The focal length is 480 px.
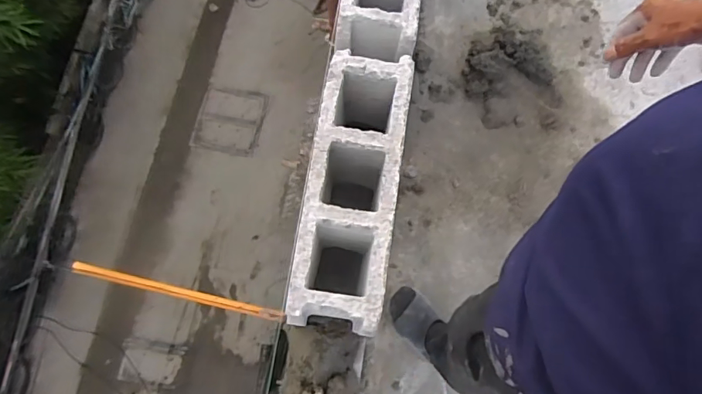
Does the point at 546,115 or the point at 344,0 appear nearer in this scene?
the point at 344,0

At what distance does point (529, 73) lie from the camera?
1376 millimetres

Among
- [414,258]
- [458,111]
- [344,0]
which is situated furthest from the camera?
[458,111]

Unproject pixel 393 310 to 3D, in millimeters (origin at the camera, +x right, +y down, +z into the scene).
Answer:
(102, 276, 1173)

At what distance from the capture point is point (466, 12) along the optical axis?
1.464 m

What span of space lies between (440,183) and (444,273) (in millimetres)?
242

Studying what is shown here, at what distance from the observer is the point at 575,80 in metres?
1.395

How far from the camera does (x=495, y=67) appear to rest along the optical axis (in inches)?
53.60

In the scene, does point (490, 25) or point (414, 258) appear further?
point (490, 25)

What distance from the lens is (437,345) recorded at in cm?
103.2

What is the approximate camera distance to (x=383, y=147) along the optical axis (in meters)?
0.655

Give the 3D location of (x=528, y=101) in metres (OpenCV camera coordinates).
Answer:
(0.502, -0.270, 1.372)

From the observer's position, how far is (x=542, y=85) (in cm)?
137.8

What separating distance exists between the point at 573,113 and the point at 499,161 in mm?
258

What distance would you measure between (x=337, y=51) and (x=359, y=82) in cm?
5.9

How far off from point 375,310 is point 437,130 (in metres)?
0.855

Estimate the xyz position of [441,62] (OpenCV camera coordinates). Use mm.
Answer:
(262, -389, 1399)

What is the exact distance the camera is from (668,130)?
0.290 meters

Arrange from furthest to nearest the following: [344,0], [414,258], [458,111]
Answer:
[458,111] → [414,258] → [344,0]

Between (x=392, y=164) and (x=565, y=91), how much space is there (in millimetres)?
958

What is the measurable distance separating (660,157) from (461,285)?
101.6cm

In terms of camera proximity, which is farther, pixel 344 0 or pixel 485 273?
pixel 485 273

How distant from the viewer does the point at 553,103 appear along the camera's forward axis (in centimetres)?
137.4
